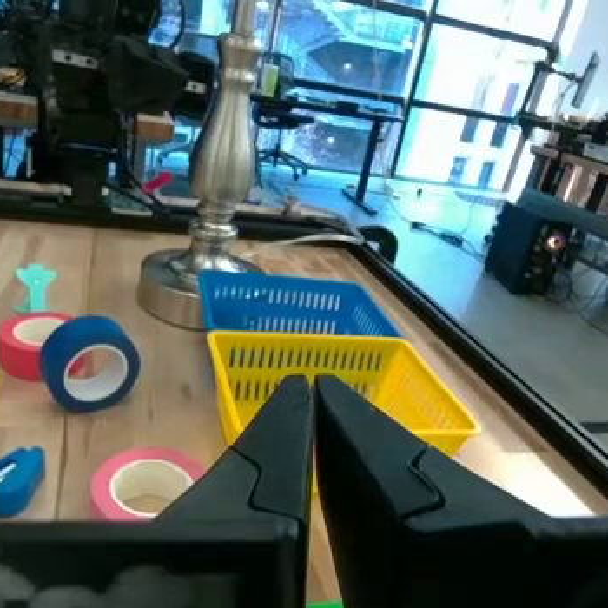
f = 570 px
is the gripper right of the pink tape roll located at column 146, row 471?
[A] Yes
[B] No
[A]
Which direction must the blue tape roll located at column 92, row 332 be moved, horizontally, to be centred in the photograph?
[A] left
[B] right
[B]
gripper left or right of the red tape roll located at column 26, row 329?
[A] right
[B] left
[A]
